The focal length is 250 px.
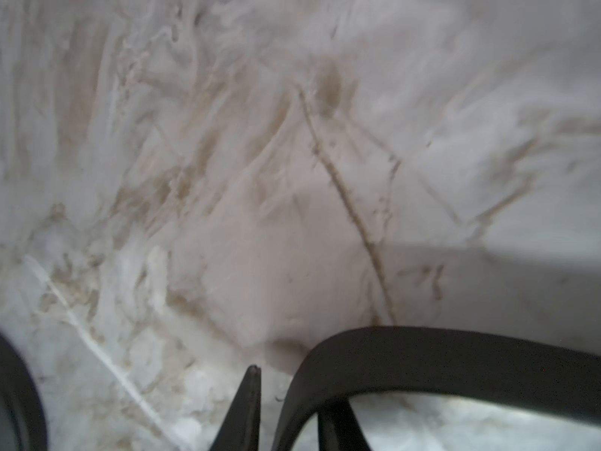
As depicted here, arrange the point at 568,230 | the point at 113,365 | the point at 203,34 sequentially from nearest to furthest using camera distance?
the point at 568,230 → the point at 203,34 → the point at 113,365

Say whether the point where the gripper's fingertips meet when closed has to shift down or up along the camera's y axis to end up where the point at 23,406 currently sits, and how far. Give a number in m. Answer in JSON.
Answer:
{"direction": "down", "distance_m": 0.050}

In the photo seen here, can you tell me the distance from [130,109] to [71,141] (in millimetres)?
40

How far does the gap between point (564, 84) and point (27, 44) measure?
0.214 meters

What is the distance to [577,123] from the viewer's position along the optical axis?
7.3 cm

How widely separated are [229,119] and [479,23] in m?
0.080

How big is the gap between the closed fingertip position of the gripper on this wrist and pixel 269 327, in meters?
0.017

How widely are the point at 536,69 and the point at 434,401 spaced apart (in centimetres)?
9.7

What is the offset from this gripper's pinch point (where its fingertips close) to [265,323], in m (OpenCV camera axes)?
(-0.007, -0.017, 0.007)

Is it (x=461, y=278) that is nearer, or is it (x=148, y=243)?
(x=461, y=278)

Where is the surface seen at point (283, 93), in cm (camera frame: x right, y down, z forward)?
(-0.7, -4.3, 9.1)

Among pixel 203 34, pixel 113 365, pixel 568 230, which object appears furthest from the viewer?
pixel 113 365

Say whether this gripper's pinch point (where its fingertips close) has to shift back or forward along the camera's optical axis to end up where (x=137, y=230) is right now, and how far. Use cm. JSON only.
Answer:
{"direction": "forward", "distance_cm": 1.9}

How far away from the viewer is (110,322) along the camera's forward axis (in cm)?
12.1

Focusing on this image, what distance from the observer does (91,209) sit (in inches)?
4.62

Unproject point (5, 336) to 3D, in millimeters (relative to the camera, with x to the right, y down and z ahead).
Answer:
(-190, 67, 146)

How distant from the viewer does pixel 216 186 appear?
100 mm

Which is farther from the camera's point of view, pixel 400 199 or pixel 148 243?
pixel 148 243

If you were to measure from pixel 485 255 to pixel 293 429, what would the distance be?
0.247 feet

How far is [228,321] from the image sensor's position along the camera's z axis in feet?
0.341

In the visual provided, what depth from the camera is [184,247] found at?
0.106 meters

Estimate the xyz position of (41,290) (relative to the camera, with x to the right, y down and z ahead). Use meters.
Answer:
(-0.148, 0.035, 0.132)

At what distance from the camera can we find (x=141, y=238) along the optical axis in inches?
4.38

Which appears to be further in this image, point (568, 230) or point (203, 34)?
point (203, 34)

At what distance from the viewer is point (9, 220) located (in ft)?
0.437

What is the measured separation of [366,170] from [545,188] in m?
0.048

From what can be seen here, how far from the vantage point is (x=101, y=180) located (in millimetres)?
114
